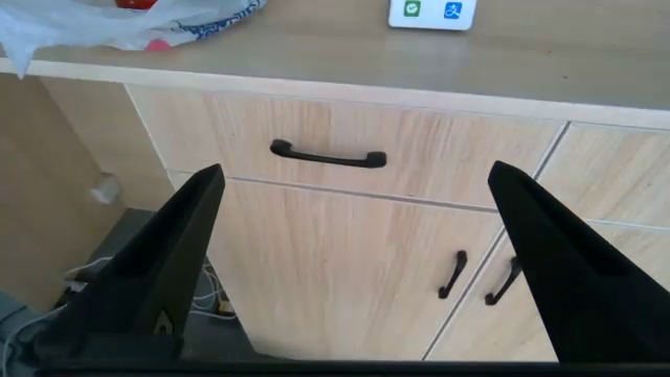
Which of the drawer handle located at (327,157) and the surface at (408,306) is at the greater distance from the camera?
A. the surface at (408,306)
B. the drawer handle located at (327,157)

A

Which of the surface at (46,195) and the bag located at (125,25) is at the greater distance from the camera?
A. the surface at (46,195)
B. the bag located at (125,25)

A

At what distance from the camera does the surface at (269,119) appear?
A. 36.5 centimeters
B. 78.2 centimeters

A

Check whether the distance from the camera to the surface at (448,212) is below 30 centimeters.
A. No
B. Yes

A

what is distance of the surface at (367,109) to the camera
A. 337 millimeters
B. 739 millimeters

A

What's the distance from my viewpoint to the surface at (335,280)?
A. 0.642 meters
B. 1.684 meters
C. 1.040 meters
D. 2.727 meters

A

